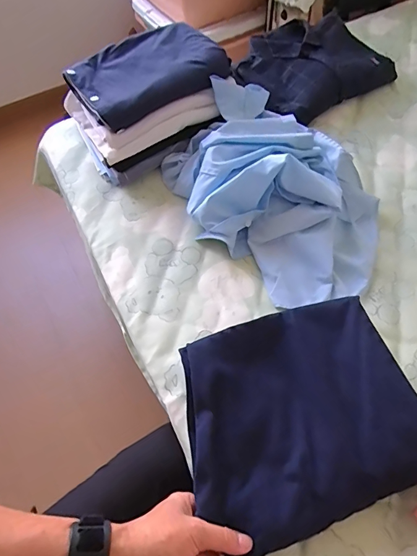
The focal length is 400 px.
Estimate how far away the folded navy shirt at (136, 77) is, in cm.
77.5
